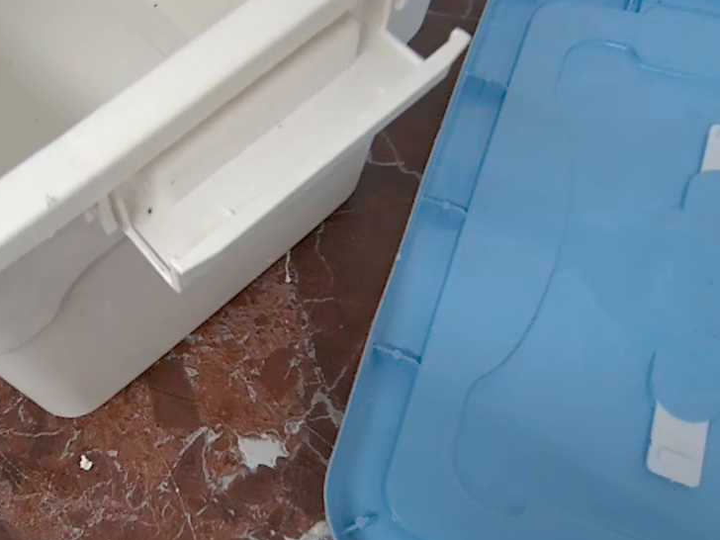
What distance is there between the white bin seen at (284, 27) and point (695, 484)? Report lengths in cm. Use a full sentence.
The Euclidean distance from the white bin seen at (284, 27) to point (695, 484) measures 23.4 cm.
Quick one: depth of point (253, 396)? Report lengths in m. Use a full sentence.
From the viewpoint of this photo, point (253, 396) is 0.297 m away.
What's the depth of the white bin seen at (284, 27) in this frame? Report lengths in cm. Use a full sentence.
Measured from the camera, the white bin seen at (284, 27) is 17.1 cm away.
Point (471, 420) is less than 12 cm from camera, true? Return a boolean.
false
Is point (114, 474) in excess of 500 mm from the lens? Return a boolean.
false
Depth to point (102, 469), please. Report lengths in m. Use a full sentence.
From the viewpoint of this photo, point (102, 469) is 0.275 m away.
